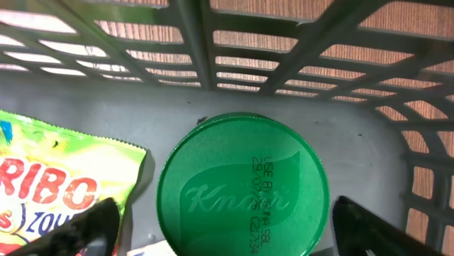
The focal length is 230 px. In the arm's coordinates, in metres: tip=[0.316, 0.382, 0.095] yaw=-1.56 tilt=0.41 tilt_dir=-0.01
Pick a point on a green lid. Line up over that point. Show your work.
Green lid: pixel (243, 191)
Where the gripper would land: (225, 209)
Error right in the image ~ 0.007 m
Error up in the image ~ 0.011 m
Image right, in the arm's axes = (cos(yaw), sin(yaw)) = (cos(-1.56), sin(-1.56)) = (0.011, -1.000)
Image up, in the arm's axes = (-sin(yaw), cos(yaw)) = (1.000, 0.011)
Move = error right * image right + error up * image up = 0.007 * (0.011, -1.000) + 0.011 * (1.000, 0.011) = (0.011, -0.007) m
Goal = tip + move = (0.316, 0.382) + (0.011, -0.007) = (0.327, 0.375) m
Distance to move = sqrt(0.011**2 + (-0.007)**2) = 0.013 m
Lined up before the move (within 0.02 m)? 0.013 < 0.02, so yes
